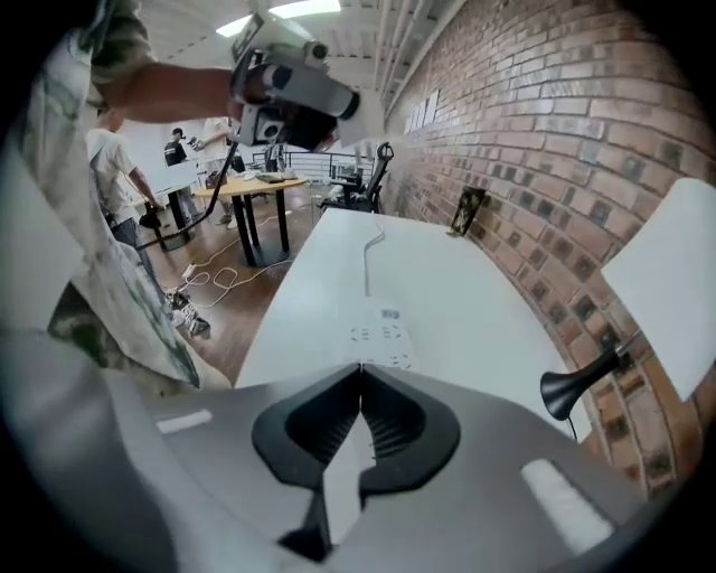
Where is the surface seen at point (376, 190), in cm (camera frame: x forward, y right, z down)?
(167.6, 17.4, -98.1)

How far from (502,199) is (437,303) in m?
0.491

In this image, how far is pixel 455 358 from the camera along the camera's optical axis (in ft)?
0.728

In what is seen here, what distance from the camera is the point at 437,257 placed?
1.462 ft

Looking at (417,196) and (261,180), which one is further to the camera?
(417,196)

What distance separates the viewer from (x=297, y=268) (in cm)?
33.4

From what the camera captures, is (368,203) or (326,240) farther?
(368,203)

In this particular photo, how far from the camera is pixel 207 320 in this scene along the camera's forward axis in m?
0.992

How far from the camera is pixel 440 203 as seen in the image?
938mm

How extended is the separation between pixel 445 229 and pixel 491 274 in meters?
0.295

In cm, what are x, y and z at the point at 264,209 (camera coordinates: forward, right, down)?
(266.2, -171.3, -130.2)

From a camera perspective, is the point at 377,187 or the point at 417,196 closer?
the point at 417,196

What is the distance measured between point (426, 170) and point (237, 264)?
6.429 ft

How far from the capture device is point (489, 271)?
0.439m

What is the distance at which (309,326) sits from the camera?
0.774ft

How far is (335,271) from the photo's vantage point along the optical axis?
1.118 ft

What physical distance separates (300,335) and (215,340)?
1.168m

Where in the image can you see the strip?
(378, 332)
